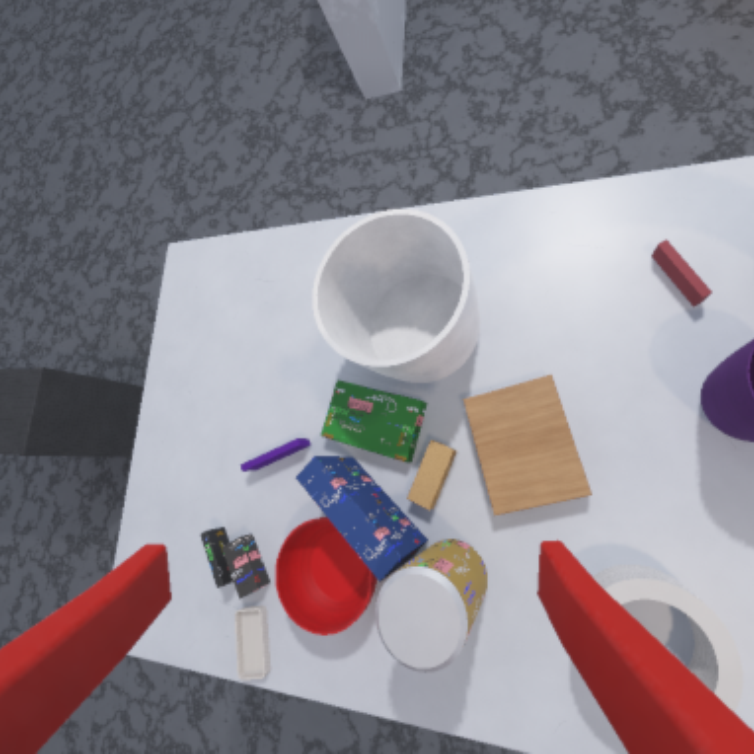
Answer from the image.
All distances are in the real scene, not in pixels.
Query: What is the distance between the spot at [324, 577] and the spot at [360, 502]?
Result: 126 millimetres
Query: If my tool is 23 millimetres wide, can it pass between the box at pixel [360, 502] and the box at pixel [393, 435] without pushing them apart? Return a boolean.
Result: False
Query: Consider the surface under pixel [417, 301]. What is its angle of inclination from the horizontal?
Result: 0°
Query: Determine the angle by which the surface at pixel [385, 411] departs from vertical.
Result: 90°
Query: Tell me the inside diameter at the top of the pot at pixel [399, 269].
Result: 132 millimetres
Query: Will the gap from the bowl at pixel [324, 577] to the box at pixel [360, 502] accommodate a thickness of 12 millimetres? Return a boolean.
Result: False
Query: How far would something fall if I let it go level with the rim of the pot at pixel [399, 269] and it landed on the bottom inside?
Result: 107 millimetres
